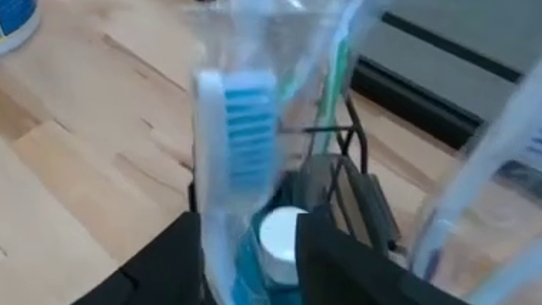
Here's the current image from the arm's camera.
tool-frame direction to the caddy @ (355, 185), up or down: down
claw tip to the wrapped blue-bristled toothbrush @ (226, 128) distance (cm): 2.6
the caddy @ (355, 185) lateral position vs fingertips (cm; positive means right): 5.2
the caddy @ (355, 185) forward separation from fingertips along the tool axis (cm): 8.2
